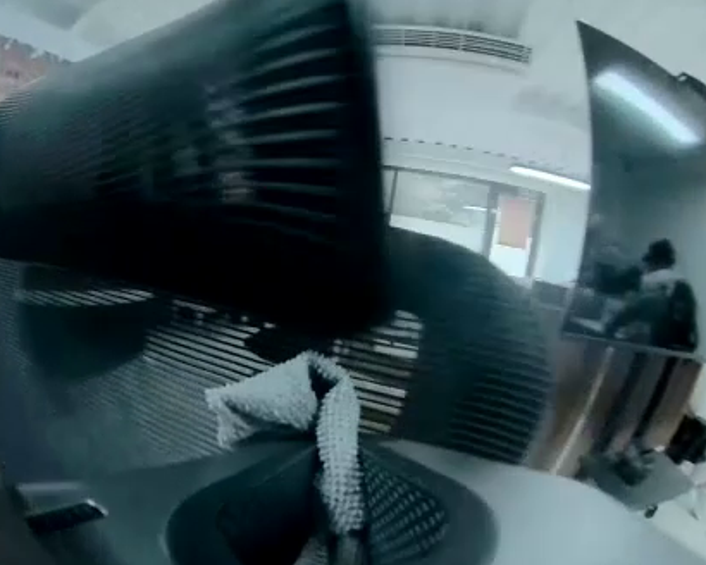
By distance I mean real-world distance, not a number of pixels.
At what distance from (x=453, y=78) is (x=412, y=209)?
7.347 feet

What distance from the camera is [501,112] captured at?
2.138 m

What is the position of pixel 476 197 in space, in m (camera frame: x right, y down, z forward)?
(1.799, -1.261, 3.571)

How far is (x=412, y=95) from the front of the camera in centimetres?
215.3

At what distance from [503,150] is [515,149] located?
0.645 ft

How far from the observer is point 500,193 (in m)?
3.446

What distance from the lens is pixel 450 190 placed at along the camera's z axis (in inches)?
143.38

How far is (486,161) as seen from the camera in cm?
331.2

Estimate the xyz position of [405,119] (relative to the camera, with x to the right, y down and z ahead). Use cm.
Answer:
(63.0, -192.1, 280.8)

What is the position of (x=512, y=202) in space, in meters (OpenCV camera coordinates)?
(2.310, -1.187, 3.428)

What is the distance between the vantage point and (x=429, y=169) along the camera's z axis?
11.735 feet

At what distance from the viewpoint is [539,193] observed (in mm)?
3255

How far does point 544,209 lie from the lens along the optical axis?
128.47 inches

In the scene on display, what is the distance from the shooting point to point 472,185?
11.583 feet
